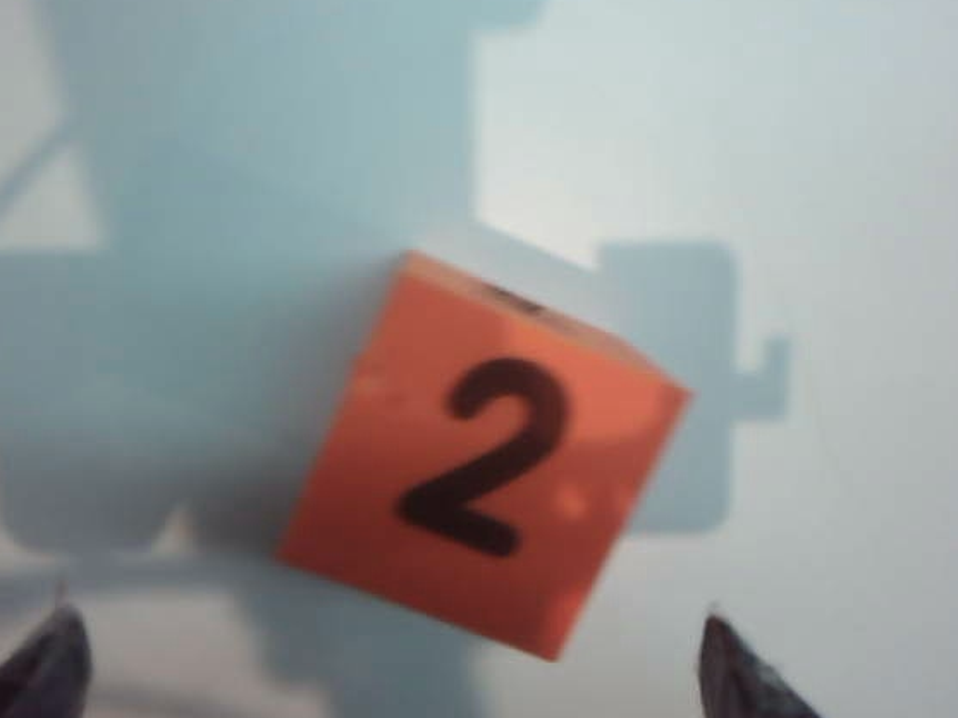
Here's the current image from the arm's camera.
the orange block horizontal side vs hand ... Right.
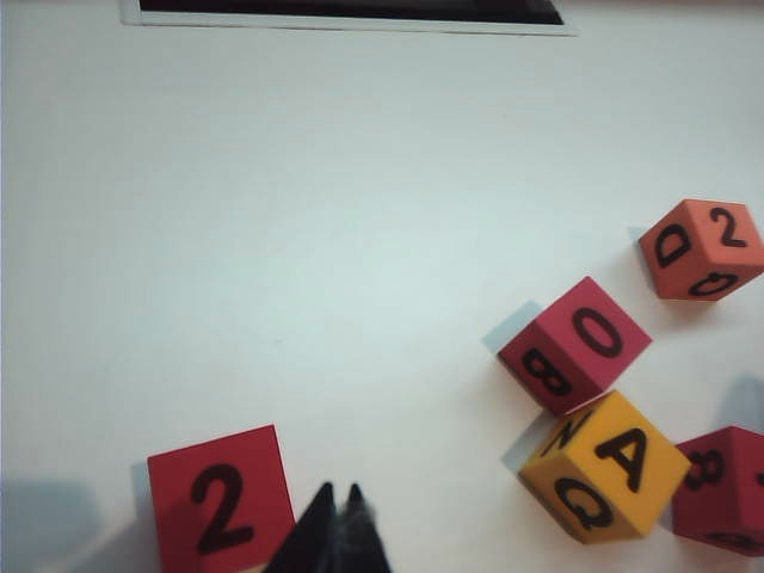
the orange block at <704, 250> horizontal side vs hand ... Right.
